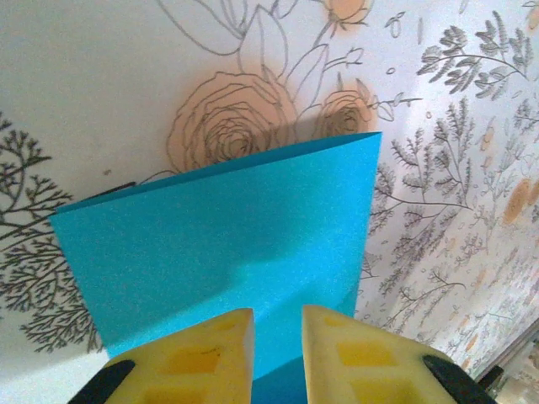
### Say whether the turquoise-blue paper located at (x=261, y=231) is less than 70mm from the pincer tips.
Yes

